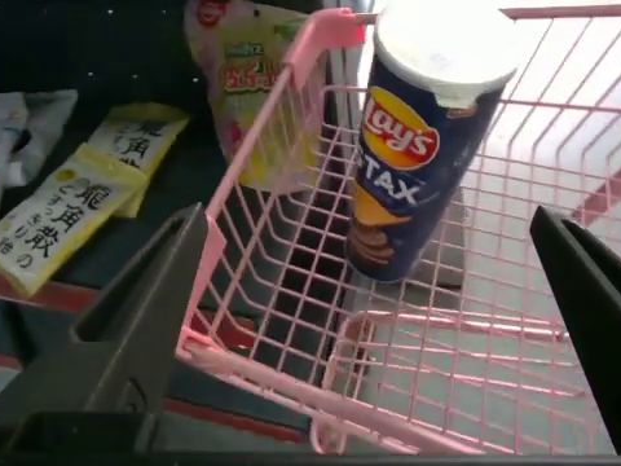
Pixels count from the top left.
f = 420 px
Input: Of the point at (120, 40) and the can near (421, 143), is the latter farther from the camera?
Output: nope
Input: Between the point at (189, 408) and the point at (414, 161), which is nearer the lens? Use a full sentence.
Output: Measured from the camera, the closer of the point at (414, 161) and the point at (189, 408) is the point at (414, 161).
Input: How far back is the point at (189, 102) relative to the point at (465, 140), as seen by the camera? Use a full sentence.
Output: From the camera, the point at (189, 102) is more distant than the point at (465, 140) by 0.414 m.
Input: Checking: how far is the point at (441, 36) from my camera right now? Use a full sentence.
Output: The point at (441, 36) lies at roughly 0.193 m from the camera.
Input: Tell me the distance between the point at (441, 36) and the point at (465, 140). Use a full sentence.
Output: The vector from the point at (441, 36) to the point at (465, 140) has a length of 0.051 m.
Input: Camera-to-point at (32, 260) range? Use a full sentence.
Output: In camera coordinates, the point at (32, 260) has a depth of 0.510 m.
